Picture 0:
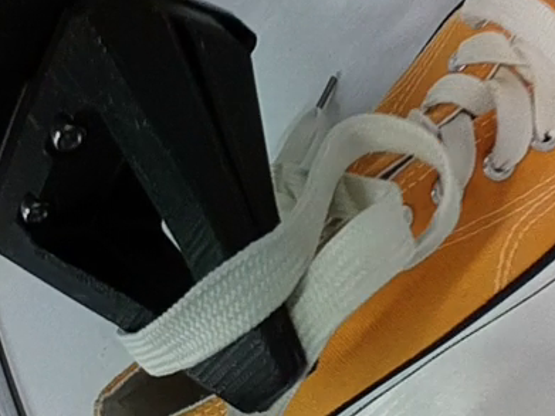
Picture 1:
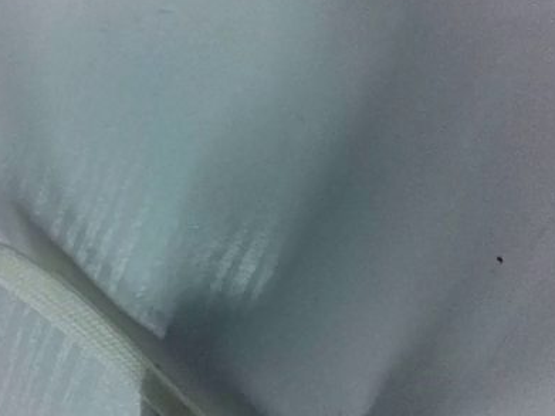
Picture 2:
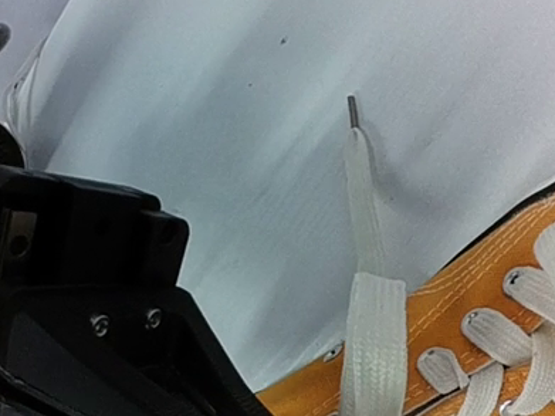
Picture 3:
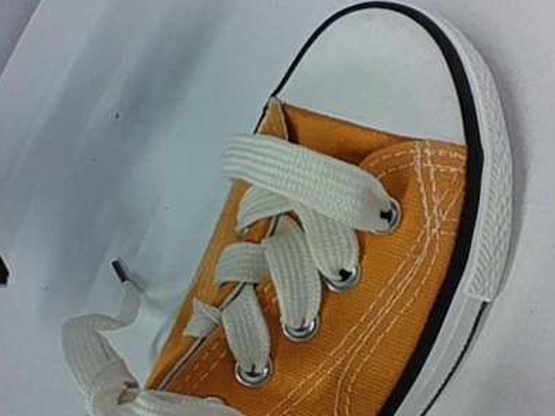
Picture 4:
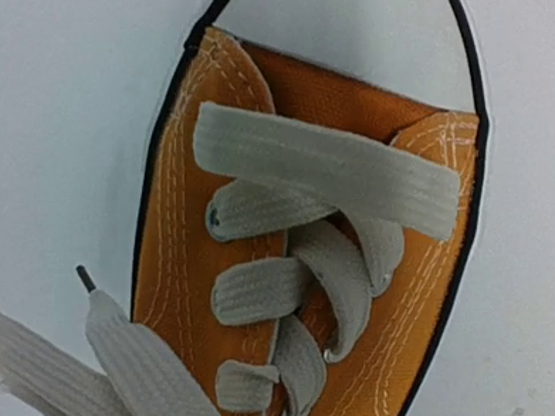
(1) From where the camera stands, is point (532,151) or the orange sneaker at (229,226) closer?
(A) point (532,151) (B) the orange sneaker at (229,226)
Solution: B
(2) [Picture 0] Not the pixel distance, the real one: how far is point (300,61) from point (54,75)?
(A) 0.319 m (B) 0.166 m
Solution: B
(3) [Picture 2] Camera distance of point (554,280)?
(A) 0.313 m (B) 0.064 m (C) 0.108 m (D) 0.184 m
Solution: C
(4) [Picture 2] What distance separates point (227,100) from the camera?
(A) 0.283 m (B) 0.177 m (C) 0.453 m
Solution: A
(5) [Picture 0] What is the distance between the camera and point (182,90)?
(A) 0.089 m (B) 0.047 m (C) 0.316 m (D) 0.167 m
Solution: A
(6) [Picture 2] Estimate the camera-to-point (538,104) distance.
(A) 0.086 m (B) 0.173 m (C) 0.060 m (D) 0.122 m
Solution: B
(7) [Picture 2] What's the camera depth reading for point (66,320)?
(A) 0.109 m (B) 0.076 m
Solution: A
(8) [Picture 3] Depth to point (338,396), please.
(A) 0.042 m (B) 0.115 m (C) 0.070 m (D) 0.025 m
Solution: B
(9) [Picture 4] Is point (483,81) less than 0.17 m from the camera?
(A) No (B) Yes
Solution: A
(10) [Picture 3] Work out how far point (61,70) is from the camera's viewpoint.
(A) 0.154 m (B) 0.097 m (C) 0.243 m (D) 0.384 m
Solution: D
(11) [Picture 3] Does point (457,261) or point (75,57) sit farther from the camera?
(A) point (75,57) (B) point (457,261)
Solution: A
